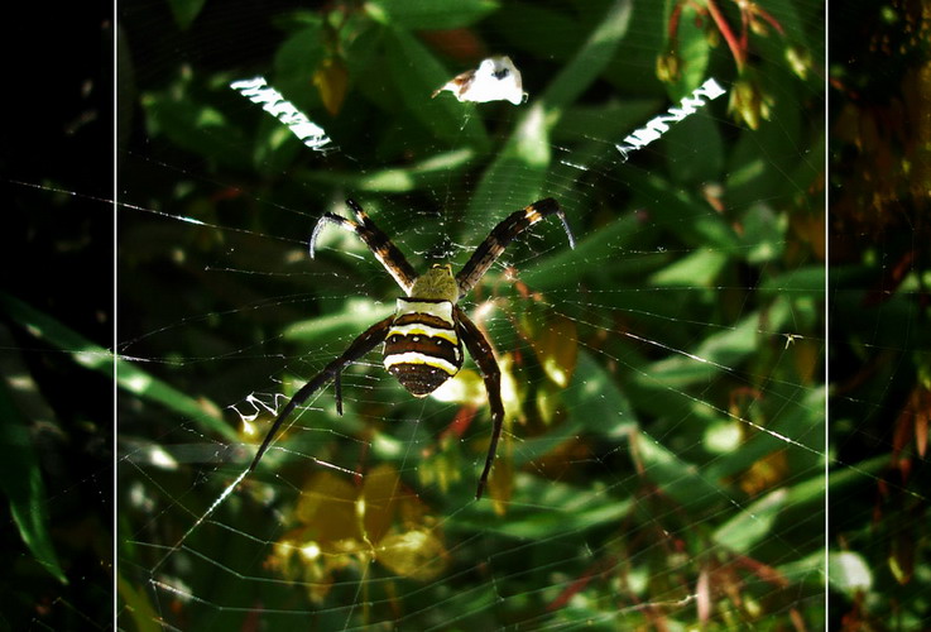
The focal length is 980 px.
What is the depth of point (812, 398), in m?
0.12
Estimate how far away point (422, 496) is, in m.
0.13
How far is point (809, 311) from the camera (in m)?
0.12
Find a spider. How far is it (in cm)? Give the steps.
Pixel: (426, 319)
Endpoints: (249, 470), (547, 197)
Apparent span = √((547 - 249)² + (470 - 197)²) = 404 px
Physical span ≈ 4.9 cm
Distance = focal length × physical span / apparent span = 980 × 4.9 / 404 = 11.9 cm
